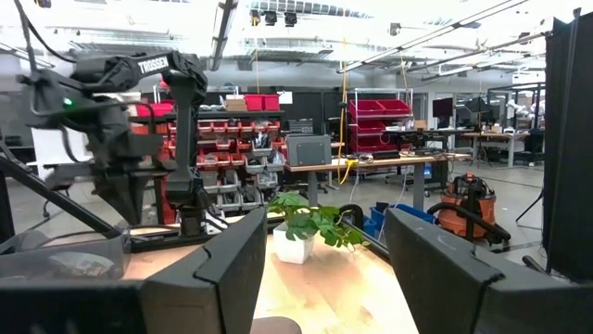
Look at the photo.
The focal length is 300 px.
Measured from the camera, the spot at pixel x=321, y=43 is 476 centimetres away.
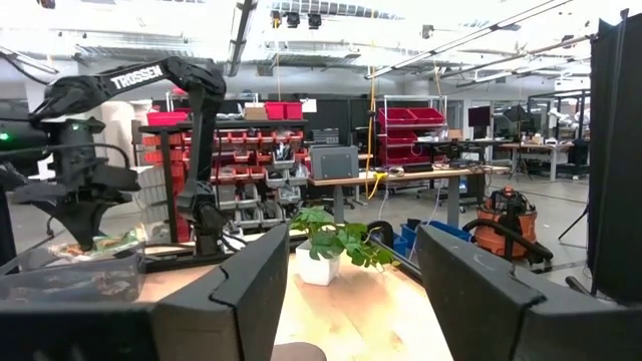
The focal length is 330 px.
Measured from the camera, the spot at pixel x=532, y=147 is 488 centimetres away.
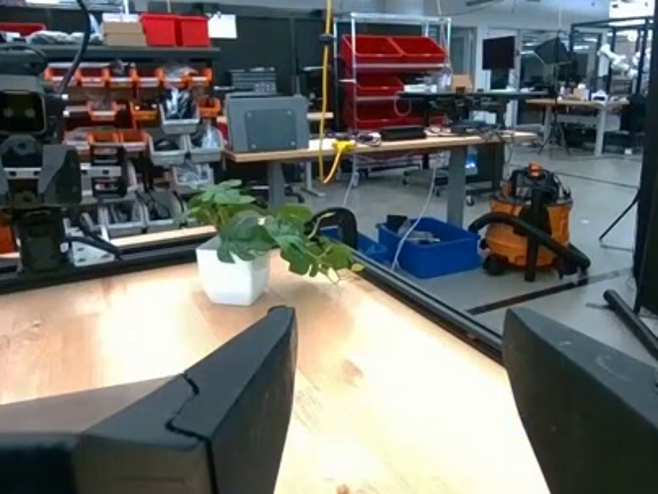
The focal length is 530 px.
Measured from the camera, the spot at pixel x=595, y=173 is 492 centimetres away.
